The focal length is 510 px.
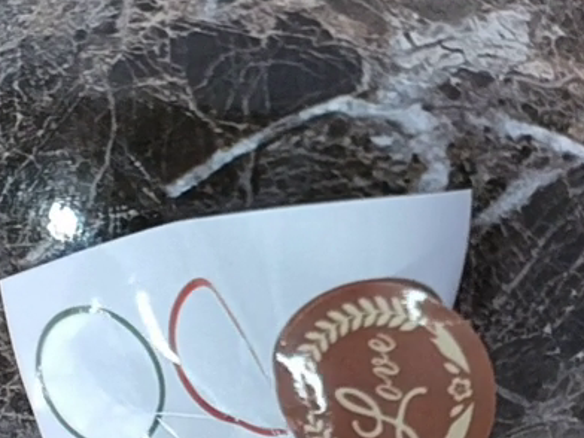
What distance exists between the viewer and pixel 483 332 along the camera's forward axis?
0.305ft

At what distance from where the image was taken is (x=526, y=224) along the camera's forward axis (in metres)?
0.093

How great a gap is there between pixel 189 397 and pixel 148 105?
2.38 inches

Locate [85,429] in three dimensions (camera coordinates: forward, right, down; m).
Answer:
(0.100, -0.046, 0.046)

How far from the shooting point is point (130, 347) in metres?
0.099

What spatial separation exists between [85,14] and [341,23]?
0.060 meters

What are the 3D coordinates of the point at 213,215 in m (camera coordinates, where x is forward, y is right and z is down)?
(0.101, -0.016, -0.001)

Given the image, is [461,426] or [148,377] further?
[148,377]

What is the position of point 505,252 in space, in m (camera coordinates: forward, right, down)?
(0.094, 0.042, 0.006)

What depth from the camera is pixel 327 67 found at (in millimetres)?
100

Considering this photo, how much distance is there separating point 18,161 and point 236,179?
5.4 centimetres

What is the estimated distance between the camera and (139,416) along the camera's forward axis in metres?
0.098

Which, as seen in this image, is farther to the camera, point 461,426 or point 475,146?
point 475,146

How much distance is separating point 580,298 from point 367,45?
68 millimetres

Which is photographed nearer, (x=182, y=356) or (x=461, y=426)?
(x=461, y=426)

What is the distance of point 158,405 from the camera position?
0.320ft

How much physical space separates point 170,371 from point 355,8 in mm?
83

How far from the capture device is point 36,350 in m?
0.103

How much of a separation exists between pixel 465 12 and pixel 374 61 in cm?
2.3

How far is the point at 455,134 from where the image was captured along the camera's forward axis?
0.316 feet

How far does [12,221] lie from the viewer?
0.107m
